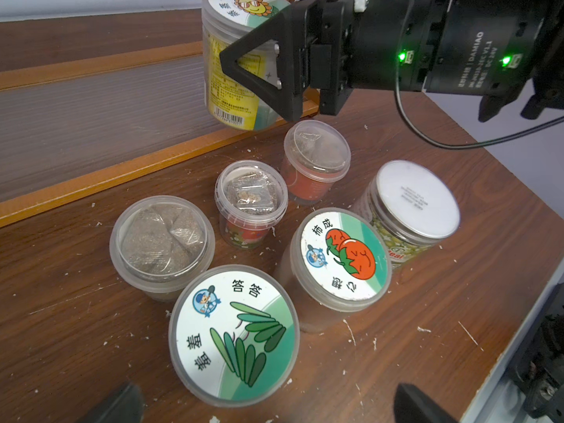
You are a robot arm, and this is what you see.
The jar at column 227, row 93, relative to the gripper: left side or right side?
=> left
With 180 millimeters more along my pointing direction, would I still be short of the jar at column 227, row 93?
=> yep
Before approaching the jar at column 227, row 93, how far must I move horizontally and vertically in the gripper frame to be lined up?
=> left 36 millimeters; up 87 millimeters
